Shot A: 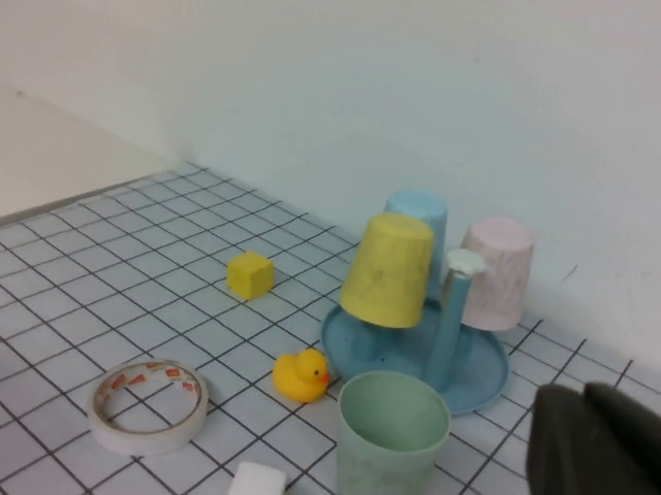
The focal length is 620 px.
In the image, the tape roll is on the left.
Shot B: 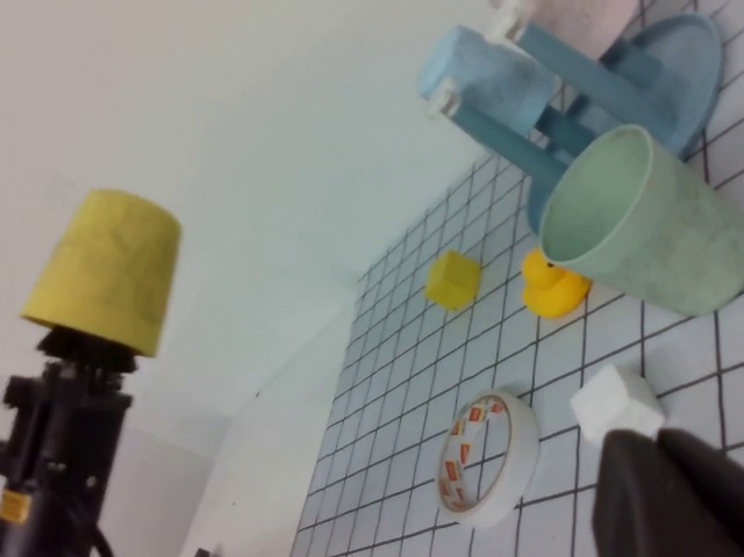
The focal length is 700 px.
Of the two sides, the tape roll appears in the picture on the right.
